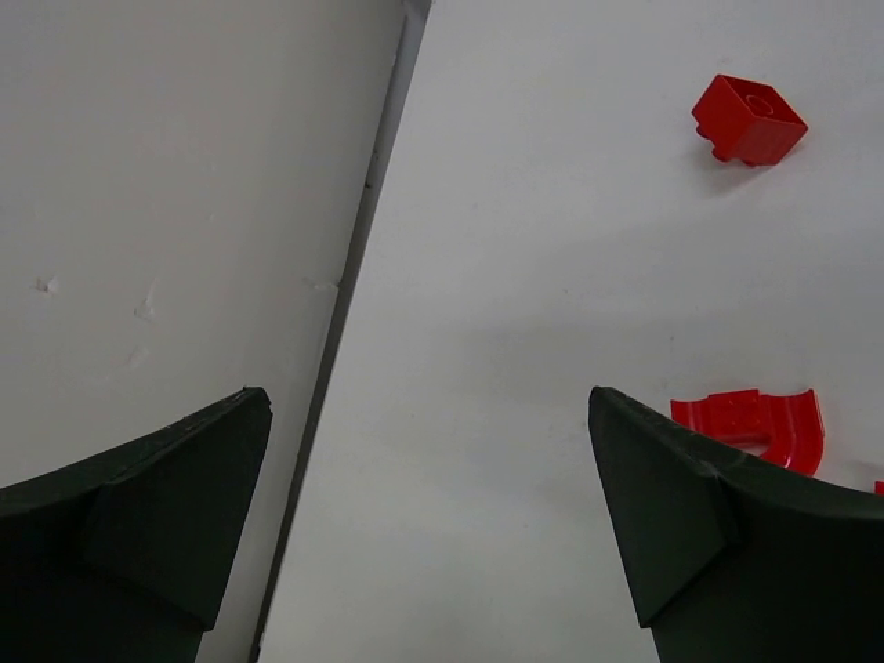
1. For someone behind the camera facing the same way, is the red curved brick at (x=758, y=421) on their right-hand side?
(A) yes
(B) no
A
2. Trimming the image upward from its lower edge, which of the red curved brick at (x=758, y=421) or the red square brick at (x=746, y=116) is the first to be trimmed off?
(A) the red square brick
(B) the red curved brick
B
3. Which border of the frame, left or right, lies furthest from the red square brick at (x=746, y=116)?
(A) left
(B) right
A
